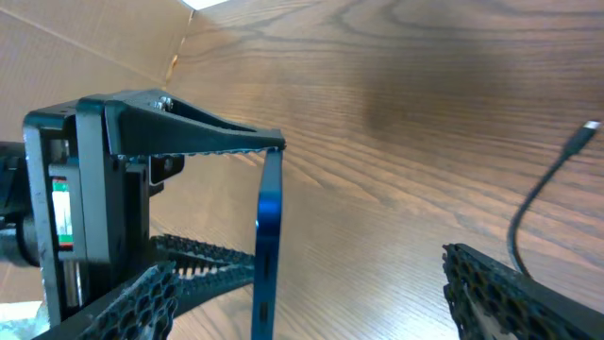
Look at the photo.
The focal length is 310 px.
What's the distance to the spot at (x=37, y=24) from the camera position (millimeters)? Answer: roughly 601mm
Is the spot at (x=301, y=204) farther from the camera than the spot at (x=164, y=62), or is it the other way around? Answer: the spot at (x=164, y=62)
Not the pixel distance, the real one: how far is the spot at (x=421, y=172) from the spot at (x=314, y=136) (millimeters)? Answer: roughly 159mm
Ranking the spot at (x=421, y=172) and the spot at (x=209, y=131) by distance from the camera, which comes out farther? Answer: the spot at (x=421, y=172)
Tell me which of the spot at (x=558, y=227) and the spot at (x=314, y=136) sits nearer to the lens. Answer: the spot at (x=558, y=227)
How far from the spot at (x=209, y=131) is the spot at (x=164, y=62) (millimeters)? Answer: roughly 765mm
